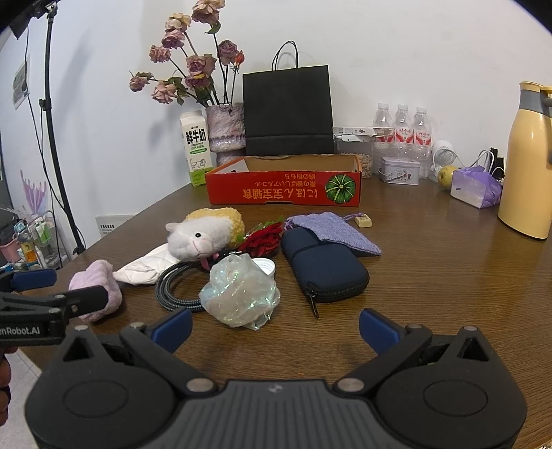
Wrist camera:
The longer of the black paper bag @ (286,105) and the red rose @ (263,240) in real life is the black paper bag.
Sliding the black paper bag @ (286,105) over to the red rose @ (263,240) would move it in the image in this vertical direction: down.
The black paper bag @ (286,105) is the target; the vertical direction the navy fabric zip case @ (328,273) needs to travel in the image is up.
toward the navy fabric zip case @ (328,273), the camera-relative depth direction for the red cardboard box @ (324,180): closer
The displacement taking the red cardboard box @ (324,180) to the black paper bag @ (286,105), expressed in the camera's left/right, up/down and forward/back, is 64 millimeters to the left, 263 millimeters up and 157 millimeters forward.
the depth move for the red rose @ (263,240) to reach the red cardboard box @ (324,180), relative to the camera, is farther
